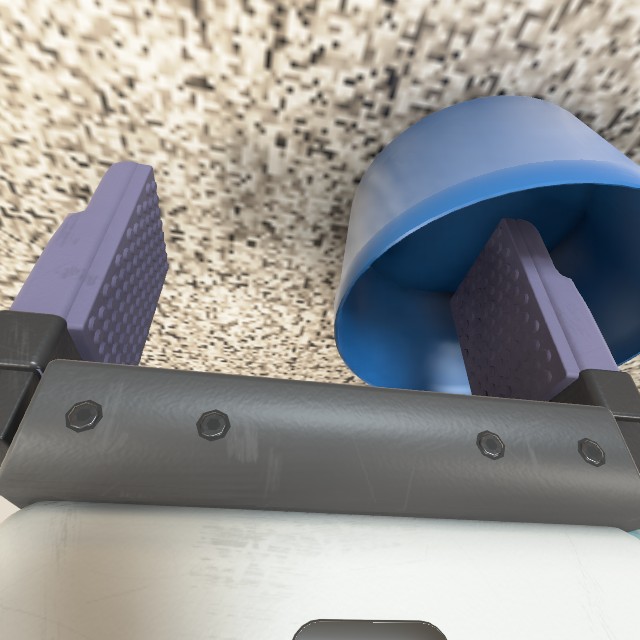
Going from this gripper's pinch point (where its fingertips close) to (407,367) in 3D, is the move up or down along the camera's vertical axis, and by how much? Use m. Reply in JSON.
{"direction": "down", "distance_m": 0.041}

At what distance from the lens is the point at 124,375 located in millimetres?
65

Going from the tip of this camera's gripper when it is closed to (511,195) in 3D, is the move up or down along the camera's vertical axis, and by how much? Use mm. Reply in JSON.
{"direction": "up", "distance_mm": 20}

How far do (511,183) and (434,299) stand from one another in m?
0.099

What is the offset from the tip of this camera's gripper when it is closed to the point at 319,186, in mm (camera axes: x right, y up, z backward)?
(-2, 23, -17)

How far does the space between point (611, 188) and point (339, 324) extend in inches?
3.76

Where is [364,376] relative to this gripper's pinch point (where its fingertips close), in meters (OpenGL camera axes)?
(0.014, -0.042, -0.018)

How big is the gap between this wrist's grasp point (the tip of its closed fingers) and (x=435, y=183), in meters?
0.040

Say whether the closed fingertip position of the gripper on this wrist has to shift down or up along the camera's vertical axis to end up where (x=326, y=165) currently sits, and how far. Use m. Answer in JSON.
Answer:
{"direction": "up", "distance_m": 0.027}

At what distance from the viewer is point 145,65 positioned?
116 mm

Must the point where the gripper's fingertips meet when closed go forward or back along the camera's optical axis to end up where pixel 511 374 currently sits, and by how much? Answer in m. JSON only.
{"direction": "back", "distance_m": 0.021}

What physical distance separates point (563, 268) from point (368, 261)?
100mm

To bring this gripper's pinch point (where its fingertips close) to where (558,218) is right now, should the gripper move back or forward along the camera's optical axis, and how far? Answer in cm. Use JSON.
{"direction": "forward", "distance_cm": 2.5}

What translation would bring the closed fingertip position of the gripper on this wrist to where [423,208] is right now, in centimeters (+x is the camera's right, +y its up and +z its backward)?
(2.2, 0.2, 3.4)

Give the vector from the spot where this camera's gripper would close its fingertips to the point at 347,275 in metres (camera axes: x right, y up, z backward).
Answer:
(0.006, -0.011, 0.017)

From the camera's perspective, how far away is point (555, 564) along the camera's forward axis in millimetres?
58

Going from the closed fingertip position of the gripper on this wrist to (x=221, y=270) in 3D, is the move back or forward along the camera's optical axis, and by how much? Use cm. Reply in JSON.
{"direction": "forward", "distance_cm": 4.9}

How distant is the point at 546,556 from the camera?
0.058m

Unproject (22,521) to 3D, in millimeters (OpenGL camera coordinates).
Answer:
(-36, -24, -51)

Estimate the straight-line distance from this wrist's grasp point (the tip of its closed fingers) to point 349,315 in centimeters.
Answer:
2.8
